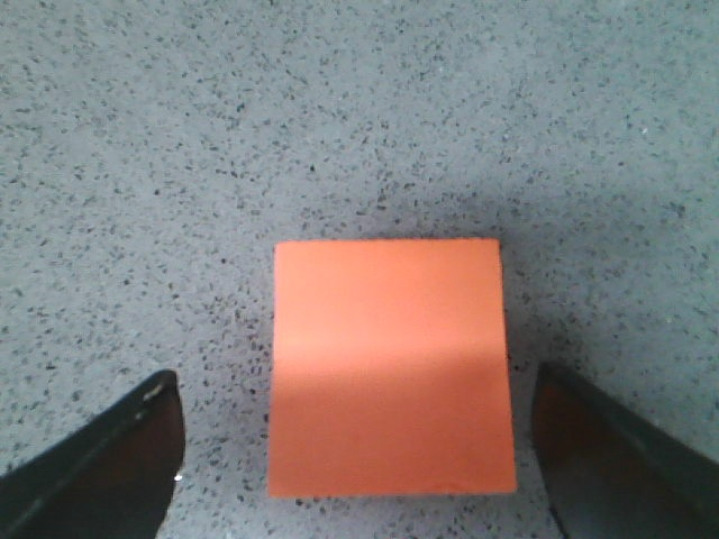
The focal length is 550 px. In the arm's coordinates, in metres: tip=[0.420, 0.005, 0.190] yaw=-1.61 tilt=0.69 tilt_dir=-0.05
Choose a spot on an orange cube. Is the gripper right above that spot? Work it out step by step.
Orange cube: at (390, 364)
Going straight down, the gripper lands at: (368, 413)
Error right in the picture ≈ 0.006 m
Error up in the picture ≈ 0.012 m
Picture right, in the arm's axes = (cos(yaw), sin(yaw)) = (cos(-1.61), sin(-1.61)) = (-0.039, -0.999)
Picture up, in the arm's axes = (-sin(yaw), cos(yaw)) = (0.999, -0.039)
Move = error right × picture right + error up × picture up = 0.006 × (-0.039, -0.999) + 0.012 × (0.999, -0.039) = (0.012, -0.006) m
Goal = tip + move = (0.420, 0.005) + (0.012, -0.006) = (0.432, -0.001) m
Distance to move = √(0.012² + (-0.006)²) = 0.013 m
Lined up (within 0.02 m)? 0.013 < 0.02, so yes
